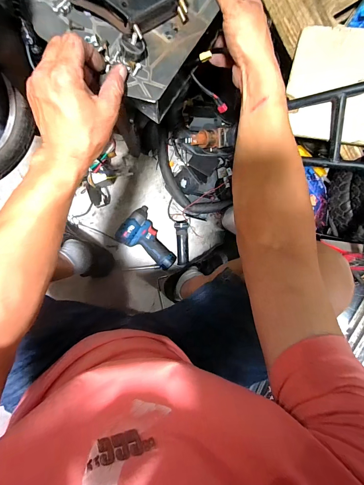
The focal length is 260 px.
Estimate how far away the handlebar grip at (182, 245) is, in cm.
80.4
